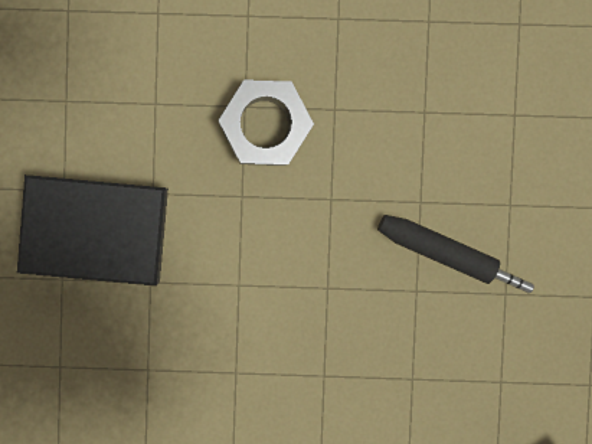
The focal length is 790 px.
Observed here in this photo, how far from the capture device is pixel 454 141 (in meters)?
0.27

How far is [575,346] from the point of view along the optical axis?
0.898ft

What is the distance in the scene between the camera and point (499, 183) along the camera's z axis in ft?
0.88

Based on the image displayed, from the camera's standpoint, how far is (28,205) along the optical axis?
238 mm

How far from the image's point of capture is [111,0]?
25.4 centimetres

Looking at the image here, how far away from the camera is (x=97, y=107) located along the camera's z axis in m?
0.26

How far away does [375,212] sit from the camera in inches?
10.45

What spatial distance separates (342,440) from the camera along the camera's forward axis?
0.876 feet
